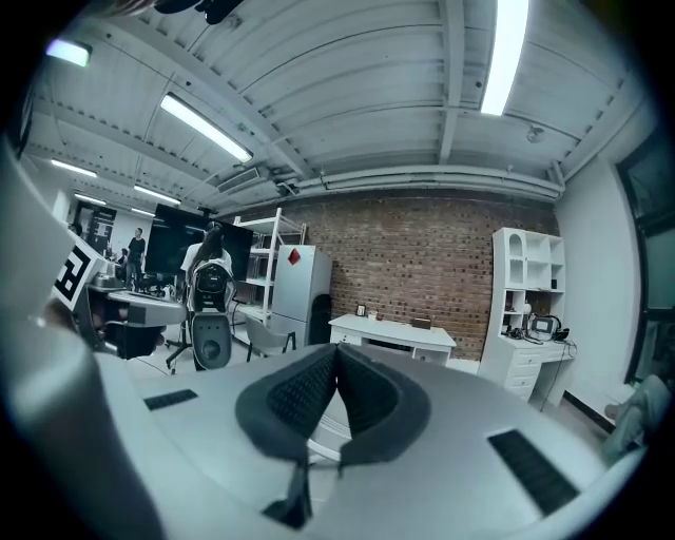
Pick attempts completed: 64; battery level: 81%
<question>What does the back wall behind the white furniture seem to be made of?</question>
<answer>It seems to be made of brick.</answer>
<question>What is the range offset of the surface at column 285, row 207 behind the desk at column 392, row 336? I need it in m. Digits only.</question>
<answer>1.42</answer>
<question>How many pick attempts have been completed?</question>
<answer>64 pick attempts</answer>
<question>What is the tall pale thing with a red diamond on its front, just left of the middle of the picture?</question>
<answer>A refrigerator</answer>
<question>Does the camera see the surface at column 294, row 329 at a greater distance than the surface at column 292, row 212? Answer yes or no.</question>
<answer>no</answer>
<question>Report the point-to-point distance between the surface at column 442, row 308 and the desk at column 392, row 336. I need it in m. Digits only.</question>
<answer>0.83</answer>
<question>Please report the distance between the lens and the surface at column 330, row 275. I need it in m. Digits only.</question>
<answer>2.21</answer>
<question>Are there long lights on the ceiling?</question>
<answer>Yes, there are several long lights on the ceiling.</answer>
